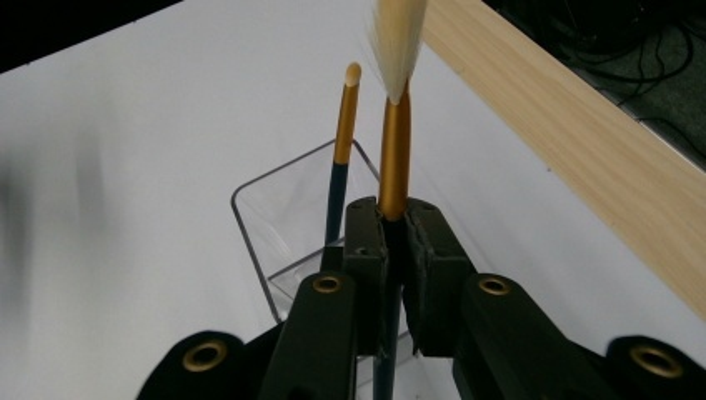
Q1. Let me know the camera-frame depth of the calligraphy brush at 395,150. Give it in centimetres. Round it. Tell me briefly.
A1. Maybe 9 cm.

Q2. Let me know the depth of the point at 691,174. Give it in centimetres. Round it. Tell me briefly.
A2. Maybe 27 cm.

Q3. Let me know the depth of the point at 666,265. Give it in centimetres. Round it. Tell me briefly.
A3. Maybe 24 cm.

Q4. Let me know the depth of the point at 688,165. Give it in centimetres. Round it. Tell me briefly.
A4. Maybe 27 cm.

